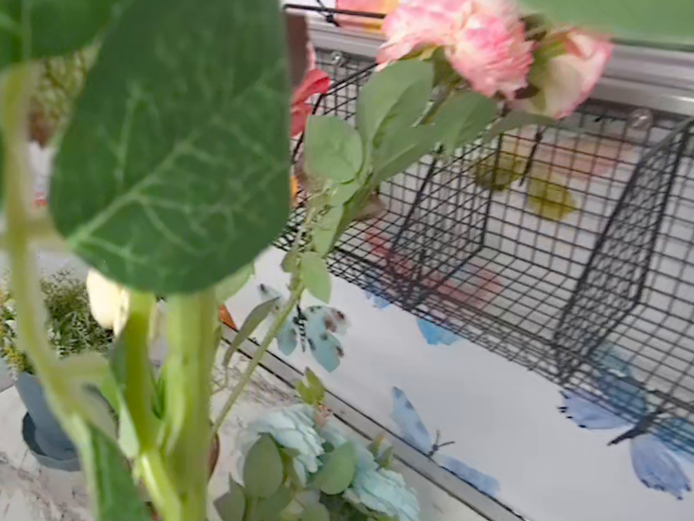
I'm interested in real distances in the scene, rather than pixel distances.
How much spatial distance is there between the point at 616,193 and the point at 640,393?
0.500ft

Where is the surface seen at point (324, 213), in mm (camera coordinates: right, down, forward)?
(-17, -26, 393)

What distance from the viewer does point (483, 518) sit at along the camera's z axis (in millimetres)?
680

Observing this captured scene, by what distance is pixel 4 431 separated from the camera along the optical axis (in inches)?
27.26

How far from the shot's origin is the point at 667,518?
603 millimetres

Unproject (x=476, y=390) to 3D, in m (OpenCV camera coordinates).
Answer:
(0.117, 0.121, 0.681)

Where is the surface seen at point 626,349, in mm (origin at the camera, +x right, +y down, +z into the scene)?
(203, 66, 570)

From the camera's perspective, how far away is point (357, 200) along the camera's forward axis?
1.281 ft

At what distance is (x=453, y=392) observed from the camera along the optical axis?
0.70 metres

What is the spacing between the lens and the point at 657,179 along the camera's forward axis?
0.49 m

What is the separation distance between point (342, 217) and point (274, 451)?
0.843 feet

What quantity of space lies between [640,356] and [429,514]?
241 mm

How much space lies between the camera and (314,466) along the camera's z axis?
0.57 metres

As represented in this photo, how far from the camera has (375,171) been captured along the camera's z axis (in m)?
0.38

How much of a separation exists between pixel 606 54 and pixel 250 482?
0.39 metres

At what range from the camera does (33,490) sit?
63.2 centimetres
